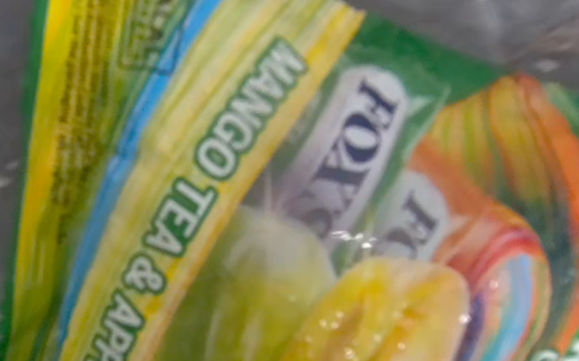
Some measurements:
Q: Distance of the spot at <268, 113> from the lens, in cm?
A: 7.6cm or so.
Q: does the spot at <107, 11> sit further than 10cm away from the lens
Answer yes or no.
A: no
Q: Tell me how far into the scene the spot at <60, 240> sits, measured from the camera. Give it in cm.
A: The spot at <60, 240> sits about 7.1cm away.
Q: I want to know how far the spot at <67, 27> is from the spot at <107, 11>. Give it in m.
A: Roughly 0.007m.
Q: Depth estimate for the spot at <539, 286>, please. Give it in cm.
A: It's about 9.2cm away.
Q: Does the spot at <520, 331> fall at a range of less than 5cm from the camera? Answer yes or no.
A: no
